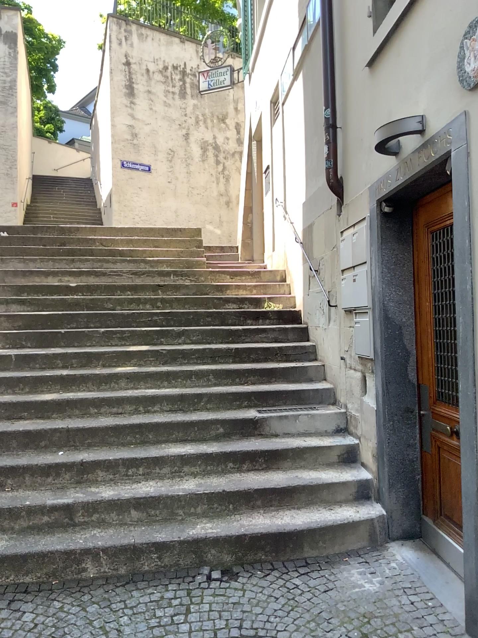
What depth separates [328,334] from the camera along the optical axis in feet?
15.3

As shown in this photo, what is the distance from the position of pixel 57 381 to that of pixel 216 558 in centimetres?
208

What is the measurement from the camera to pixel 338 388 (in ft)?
14.2

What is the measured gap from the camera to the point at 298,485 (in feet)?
11.6

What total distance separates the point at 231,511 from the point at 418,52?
111 inches

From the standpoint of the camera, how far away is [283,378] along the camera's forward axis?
470 cm

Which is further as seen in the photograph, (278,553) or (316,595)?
(278,553)

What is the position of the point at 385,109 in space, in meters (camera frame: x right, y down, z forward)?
(0.87, -1.23, 3.16)

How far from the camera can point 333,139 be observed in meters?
4.19

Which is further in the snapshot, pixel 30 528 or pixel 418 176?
pixel 30 528

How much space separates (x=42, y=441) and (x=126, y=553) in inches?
45.2

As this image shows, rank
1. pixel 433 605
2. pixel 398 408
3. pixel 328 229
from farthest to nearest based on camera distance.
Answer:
pixel 328 229 > pixel 398 408 > pixel 433 605

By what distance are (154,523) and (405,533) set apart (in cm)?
160

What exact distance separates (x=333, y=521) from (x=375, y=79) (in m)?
2.76

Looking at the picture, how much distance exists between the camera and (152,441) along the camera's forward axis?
12.7 feet

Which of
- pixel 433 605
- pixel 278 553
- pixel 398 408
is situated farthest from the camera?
pixel 398 408

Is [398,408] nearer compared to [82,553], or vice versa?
[82,553]

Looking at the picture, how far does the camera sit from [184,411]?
13.7 ft

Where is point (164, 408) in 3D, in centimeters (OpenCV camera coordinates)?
(-60, 72, 420)

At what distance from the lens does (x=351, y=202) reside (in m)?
3.89

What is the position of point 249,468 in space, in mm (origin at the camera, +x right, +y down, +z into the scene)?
(62, 1051, 3688)

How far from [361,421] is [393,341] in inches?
29.4

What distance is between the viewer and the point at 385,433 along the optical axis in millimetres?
3426
